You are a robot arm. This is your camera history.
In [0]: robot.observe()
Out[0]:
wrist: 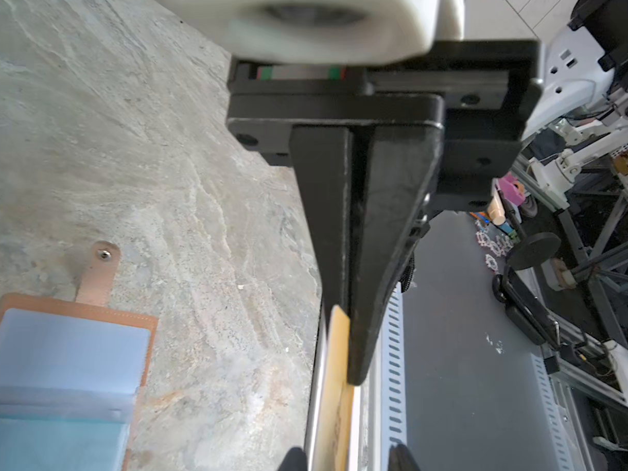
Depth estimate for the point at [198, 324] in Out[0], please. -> ~34.6 centimeters
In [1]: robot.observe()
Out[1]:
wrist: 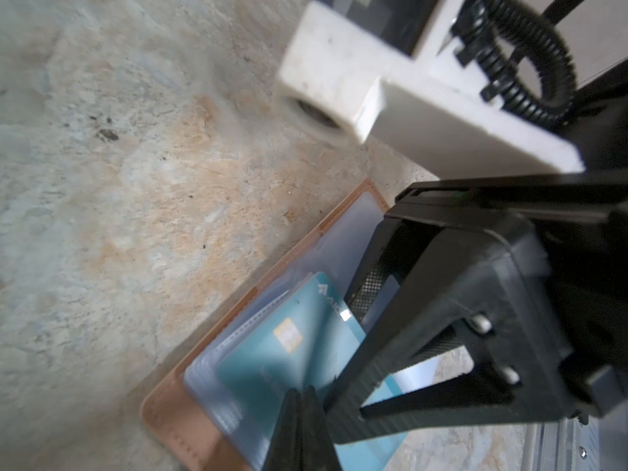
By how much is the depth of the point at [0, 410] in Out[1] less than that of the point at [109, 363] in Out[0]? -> 21.9 centimeters
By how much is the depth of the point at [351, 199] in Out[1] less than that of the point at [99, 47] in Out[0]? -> 29.6 centimeters
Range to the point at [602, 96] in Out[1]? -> ~10.8 centimeters
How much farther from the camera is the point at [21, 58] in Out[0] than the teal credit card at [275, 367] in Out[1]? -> 30.5 centimeters
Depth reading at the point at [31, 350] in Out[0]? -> ~26.4 centimeters
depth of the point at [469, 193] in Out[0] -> ~14.2 centimeters
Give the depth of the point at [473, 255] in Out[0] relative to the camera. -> ~70.4 centimeters
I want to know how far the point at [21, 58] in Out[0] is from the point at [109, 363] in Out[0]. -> ~32.5 centimeters
